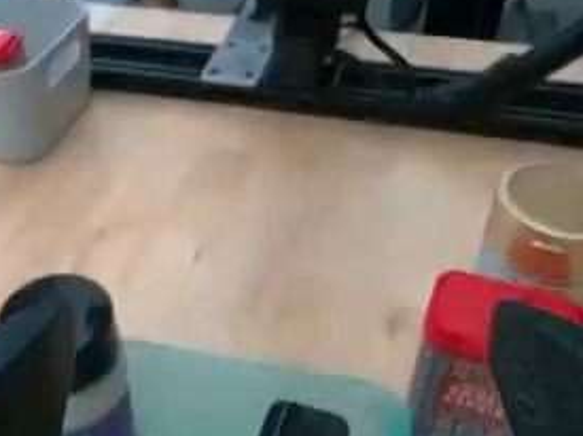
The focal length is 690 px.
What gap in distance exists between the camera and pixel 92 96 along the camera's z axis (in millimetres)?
599

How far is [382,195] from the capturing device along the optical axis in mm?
504

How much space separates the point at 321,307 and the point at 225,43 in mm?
315

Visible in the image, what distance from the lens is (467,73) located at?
0.602 meters

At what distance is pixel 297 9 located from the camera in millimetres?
547

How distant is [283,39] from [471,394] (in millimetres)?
346

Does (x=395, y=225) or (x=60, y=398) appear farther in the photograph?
(x=395, y=225)

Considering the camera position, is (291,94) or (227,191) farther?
(291,94)

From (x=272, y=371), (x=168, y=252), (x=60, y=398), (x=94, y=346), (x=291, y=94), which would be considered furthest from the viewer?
(x=291, y=94)

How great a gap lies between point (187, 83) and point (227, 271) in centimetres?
22.0

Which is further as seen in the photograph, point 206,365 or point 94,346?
point 206,365

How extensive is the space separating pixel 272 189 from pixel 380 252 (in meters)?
0.097

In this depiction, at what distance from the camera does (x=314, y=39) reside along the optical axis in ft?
1.843

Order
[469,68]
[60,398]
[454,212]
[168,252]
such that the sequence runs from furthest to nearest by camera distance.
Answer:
[469,68]
[454,212]
[168,252]
[60,398]

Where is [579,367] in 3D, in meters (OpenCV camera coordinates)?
(0.035, 0.018, 0.087)

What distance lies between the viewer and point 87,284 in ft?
0.858

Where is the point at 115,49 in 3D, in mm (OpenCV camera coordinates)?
(-167, -159, 636)

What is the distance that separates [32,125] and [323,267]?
0.243 metres

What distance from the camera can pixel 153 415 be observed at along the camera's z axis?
1.094 ft

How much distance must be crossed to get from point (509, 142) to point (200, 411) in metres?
0.358

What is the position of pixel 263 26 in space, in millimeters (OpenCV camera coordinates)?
(-28, -184, 662)

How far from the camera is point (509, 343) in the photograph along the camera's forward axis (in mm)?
105

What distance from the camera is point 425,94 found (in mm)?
576
